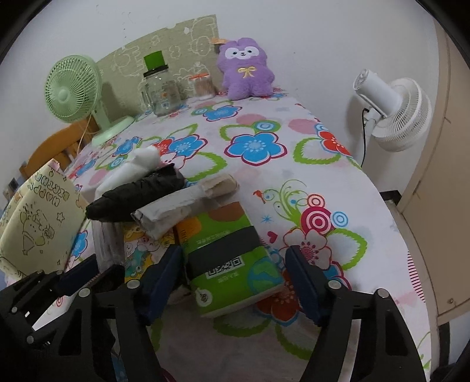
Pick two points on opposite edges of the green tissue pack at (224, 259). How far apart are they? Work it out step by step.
Real span ~ 5.1 cm
Edges: (186, 273), (263, 246)
Span in pixels = sqrt((263 - 186)**2 + (273 - 246)**2) = 82 px
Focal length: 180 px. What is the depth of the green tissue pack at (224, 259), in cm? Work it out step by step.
Distance from the camera = focal length * real span / span in pixels = 180 * 5.1 / 82 = 11.2 cm
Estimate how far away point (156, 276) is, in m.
0.079
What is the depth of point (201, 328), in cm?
9.7
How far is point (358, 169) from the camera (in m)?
0.173
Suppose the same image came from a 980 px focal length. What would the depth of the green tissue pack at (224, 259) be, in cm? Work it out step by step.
Distance from the camera = focal length * real span / span in pixels = 980 * 5.1 / 82 = 61.0 cm
